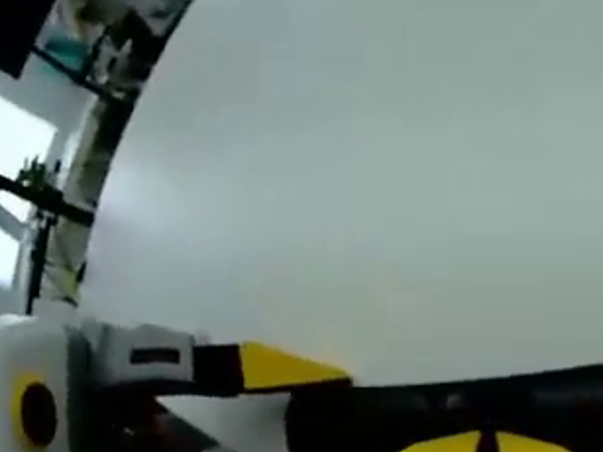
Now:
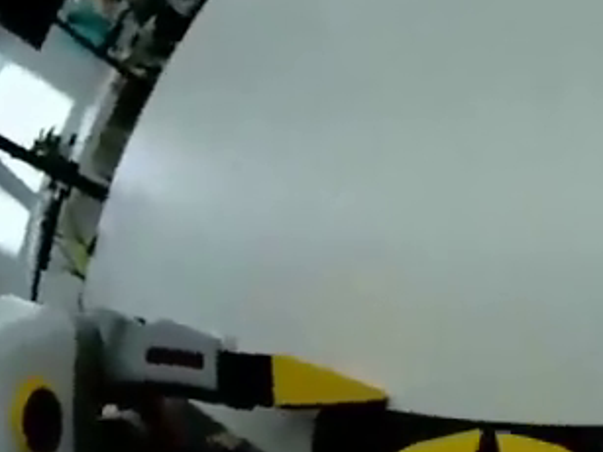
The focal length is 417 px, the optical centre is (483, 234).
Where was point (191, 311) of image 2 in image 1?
[175, 314]
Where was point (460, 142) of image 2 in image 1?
[412, 130]
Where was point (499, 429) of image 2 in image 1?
[454, 394]
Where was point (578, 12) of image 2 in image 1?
[520, 1]
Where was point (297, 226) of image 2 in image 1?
[268, 223]
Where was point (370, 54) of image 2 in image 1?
[331, 57]
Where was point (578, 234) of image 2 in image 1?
[520, 204]
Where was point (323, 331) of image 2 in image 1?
[293, 317]
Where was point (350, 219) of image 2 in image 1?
[315, 210]
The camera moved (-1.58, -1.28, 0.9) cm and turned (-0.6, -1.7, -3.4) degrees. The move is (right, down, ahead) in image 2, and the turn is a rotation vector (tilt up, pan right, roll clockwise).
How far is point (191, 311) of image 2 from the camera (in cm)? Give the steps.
Same point in image 1: (175, 314)
Lens distortion: too large to triangulate
Depth by eye ~ 26.0 cm
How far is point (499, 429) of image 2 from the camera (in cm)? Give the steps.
Same point in image 1: (454, 394)
Lens distortion: too large to triangulate
Depth by eye ~ 13.8 cm
